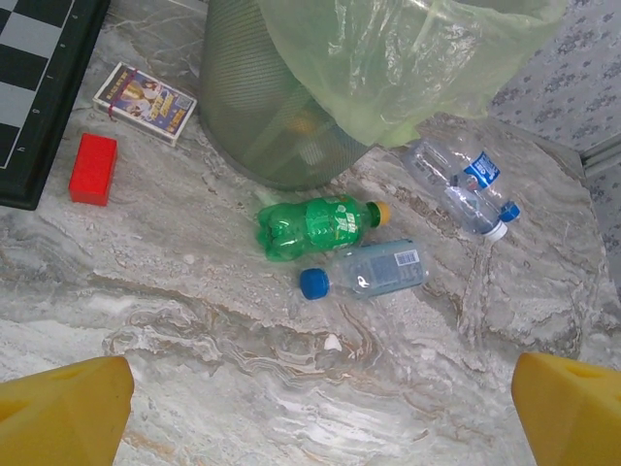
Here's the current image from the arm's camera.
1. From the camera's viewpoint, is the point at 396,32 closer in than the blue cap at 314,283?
yes
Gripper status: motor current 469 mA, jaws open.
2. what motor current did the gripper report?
The gripper reported a motor current of 469 mA.
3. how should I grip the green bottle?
Close gently around the middle of its body, since thin plastic can crush.
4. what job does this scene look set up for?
Probably picking up bottles for the bin.
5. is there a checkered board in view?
Yes, at the top left.
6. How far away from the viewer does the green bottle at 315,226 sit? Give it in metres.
0.399
